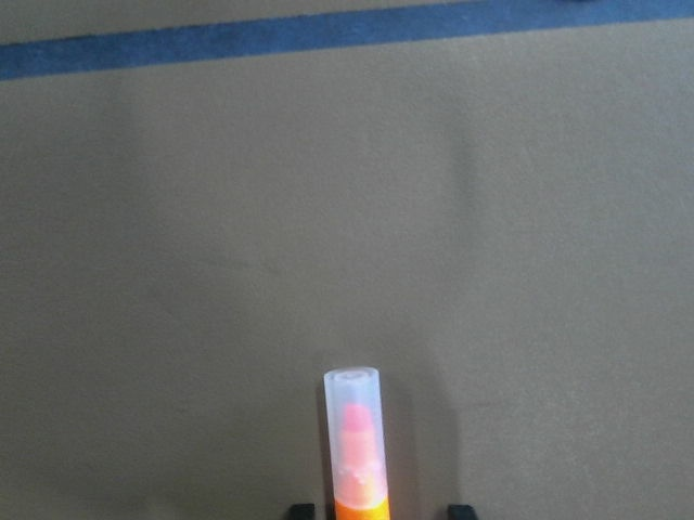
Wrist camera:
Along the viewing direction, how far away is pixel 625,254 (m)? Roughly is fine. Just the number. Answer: 0.15
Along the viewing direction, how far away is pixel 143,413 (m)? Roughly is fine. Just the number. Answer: 0.15
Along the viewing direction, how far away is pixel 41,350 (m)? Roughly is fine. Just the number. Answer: 0.15
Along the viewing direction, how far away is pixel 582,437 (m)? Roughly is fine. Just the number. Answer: 0.15
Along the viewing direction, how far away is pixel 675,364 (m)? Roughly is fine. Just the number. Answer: 0.16
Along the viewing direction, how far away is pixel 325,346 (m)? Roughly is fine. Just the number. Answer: 0.15
